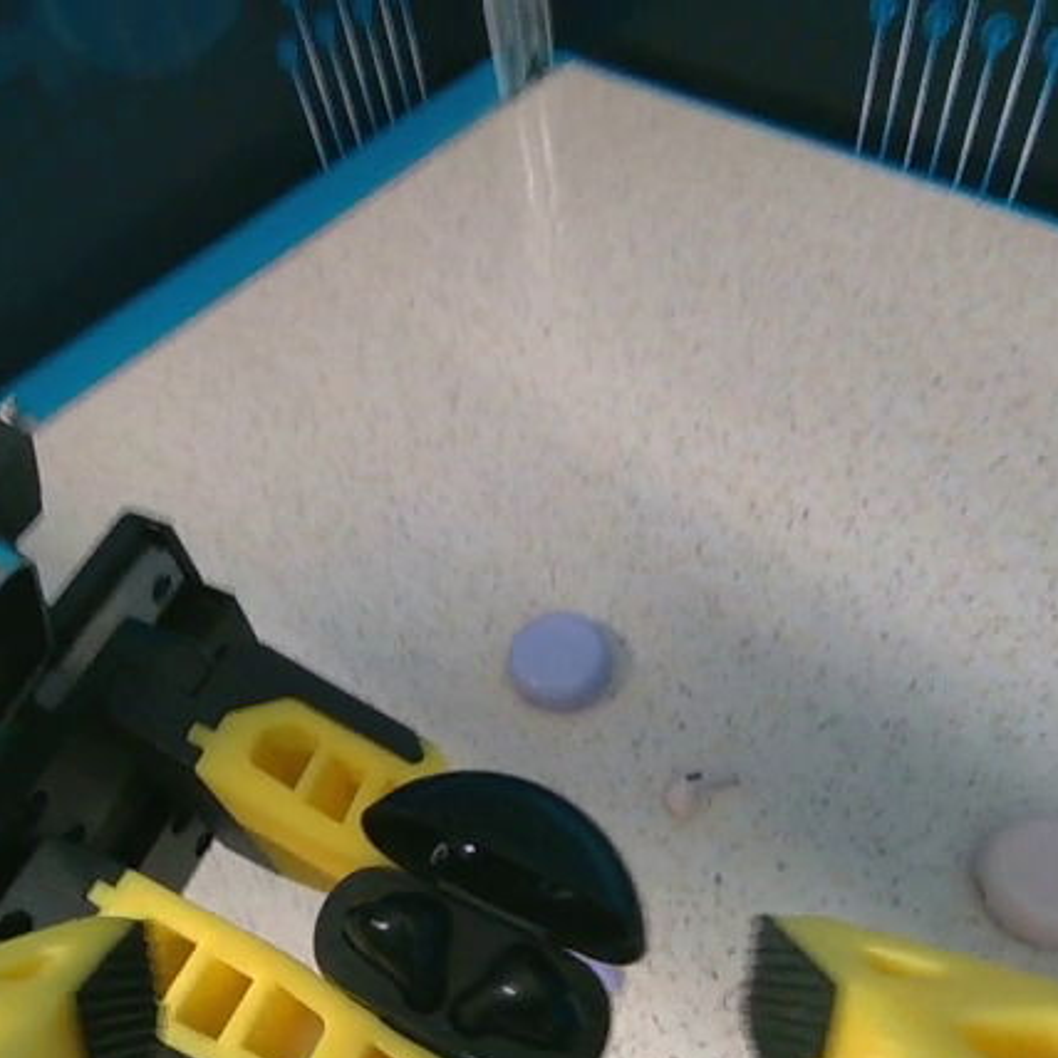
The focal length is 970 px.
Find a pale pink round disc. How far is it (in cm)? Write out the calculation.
Position in the image: (1046, 878)
Opposite edges: (1049, 818), (1049, 950)
Apparent size = 950 - 818 = 132 px
Physical size ~ 4.9 cm
Distance from the camera = focal length * physical size / apparent size = 970 * 4.9 / 132 = 36.0 cm
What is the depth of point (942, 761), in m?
0.41
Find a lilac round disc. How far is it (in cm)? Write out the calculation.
Position in the image: (563, 657)
Opposite edges: (508, 653), (618, 671)
Apparent size = sqrt((618 - 508)**2 + (671 - 653)**2) = 111 px
Physical size ~ 5.3 cm
Distance from the camera = focal length * physical size / apparent size = 970 * 5.3 / 111 = 46.3 cm
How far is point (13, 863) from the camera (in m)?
0.16
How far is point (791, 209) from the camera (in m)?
0.64
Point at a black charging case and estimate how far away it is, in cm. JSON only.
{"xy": [484, 957], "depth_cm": 14.8}
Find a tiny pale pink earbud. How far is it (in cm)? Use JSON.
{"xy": [699, 794], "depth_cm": 42.5}
